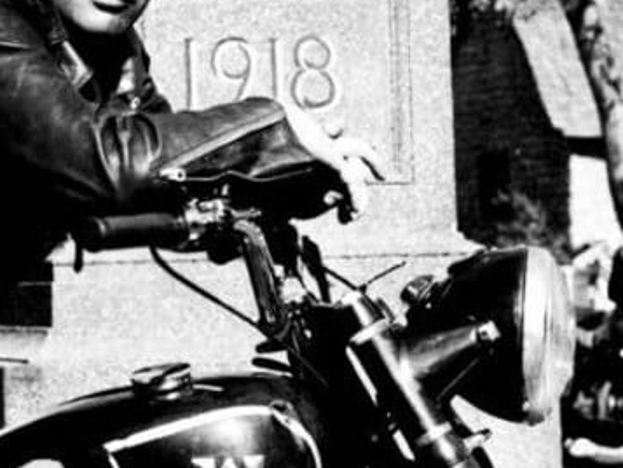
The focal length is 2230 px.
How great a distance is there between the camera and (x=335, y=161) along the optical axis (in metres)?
2.96

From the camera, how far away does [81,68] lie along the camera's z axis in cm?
323

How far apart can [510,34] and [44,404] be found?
31.9m

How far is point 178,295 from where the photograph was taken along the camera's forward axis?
577 centimetres

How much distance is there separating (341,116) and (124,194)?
328 cm

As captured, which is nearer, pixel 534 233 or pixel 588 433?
pixel 588 433

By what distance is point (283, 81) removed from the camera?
6088mm

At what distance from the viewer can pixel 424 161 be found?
20.3 feet

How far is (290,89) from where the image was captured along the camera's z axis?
6.10 meters

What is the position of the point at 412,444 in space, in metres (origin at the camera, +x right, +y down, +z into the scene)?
(0.14, 0.29, 3.07)

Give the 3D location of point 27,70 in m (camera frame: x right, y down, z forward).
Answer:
(-0.37, -0.21, 2.90)

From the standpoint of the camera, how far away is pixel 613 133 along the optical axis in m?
27.7

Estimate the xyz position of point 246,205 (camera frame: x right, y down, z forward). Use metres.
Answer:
(-0.09, -0.04, 2.99)

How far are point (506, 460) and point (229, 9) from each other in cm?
142

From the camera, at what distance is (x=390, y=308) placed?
321 cm

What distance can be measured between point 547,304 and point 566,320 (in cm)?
5

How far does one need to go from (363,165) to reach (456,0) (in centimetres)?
2811

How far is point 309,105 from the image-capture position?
241 inches

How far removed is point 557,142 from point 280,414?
3291cm
